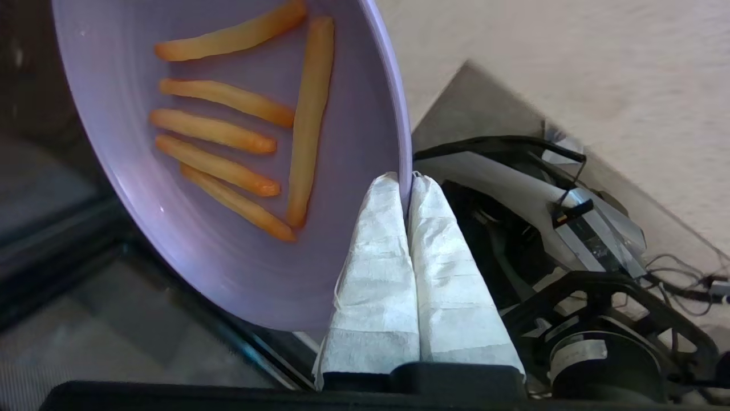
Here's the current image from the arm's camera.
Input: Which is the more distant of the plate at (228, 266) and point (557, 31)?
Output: point (557, 31)
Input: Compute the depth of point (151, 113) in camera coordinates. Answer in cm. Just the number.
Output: 21
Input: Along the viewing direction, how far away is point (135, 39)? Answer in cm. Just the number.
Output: 19
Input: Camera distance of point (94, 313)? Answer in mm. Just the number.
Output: 375
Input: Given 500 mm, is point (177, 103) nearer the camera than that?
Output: yes
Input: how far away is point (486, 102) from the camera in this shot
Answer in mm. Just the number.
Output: 279
